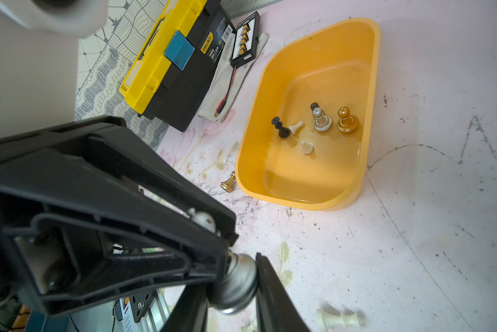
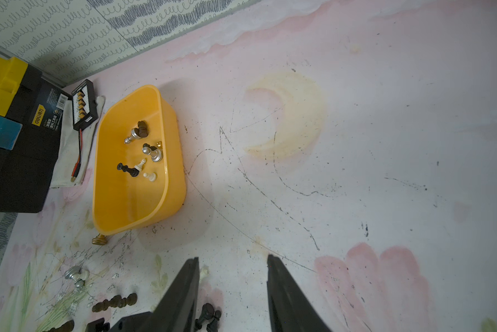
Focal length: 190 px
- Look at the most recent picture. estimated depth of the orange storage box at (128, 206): 369 mm.
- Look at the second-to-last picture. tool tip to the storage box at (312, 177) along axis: 167 mm.
